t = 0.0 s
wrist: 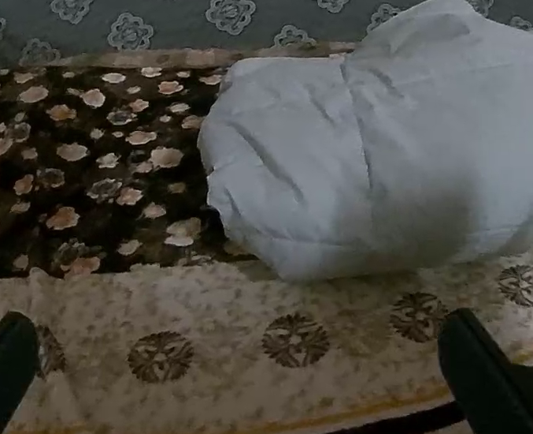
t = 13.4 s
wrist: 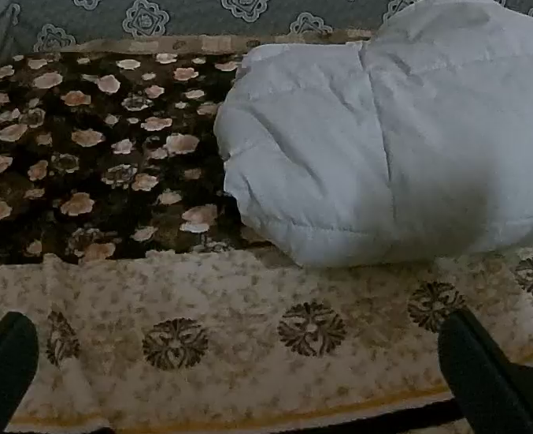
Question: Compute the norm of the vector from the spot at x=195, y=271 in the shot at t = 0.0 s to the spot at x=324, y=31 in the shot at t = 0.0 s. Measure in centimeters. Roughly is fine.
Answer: Roughly 56 centimetres.

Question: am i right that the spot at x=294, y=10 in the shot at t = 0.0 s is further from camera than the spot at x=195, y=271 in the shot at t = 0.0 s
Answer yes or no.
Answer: yes

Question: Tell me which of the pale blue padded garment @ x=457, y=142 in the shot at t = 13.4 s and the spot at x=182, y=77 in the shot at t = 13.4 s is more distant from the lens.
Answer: I think the spot at x=182, y=77 in the shot at t = 13.4 s.

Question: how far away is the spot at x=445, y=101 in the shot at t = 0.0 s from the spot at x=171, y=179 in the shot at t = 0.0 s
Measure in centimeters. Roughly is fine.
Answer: It comes to 30 centimetres.

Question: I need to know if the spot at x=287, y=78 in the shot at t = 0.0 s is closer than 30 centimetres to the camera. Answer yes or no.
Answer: no

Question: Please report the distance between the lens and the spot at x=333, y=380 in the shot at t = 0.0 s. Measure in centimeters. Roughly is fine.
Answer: The depth is 32 centimetres.

